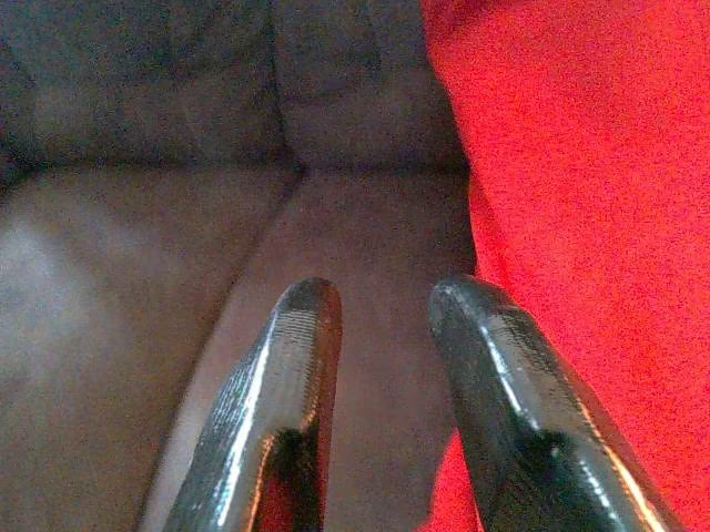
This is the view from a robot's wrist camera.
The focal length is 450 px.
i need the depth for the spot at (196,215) 54.5 cm
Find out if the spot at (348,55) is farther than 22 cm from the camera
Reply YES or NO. YES
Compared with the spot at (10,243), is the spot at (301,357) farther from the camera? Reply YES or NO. NO
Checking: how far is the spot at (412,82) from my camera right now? 49.4 cm
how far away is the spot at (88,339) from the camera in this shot 43.1 cm
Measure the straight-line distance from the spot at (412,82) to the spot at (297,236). 21.2 cm
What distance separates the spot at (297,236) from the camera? 50.4 cm
